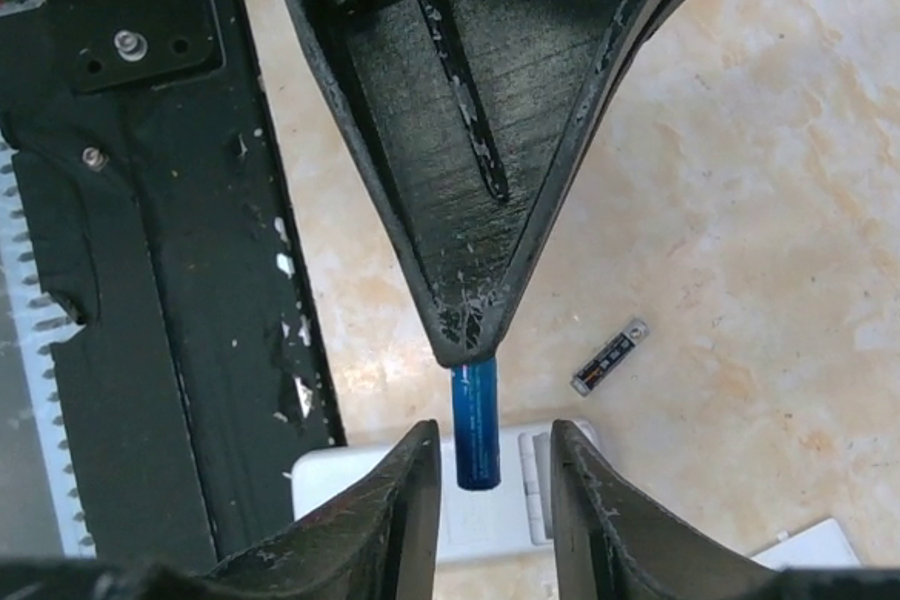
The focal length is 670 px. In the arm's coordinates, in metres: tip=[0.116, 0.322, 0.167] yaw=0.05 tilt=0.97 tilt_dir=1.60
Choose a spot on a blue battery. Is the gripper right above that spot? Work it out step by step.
Blue battery: at (474, 374)
Spot straight below the gripper: (496, 436)
Gap right in the image ≈ -0.005 m
Gap up in the image ≈ 0.014 m
Image right, in the arm's axes = (cos(yaw), sin(yaw)) = (cos(0.05), sin(0.05)) = (0.999, 0.050)
Image up, in the arm's axes = (-sin(yaw), cos(yaw)) = (-0.050, 0.999)
Move = gap right × image right + gap up × image up = -0.005 × (0.999, 0.050) + 0.014 × (-0.050, 0.999) = (-0.006, 0.014) m
Target = tip + move = (0.116, 0.322) + (-0.006, 0.014) = (0.110, 0.336) m
Distance to move = √((-0.006)² + 0.014²) = 0.015 m
Lined up (within 0.02 m)? 0.015 < 0.02, so yes
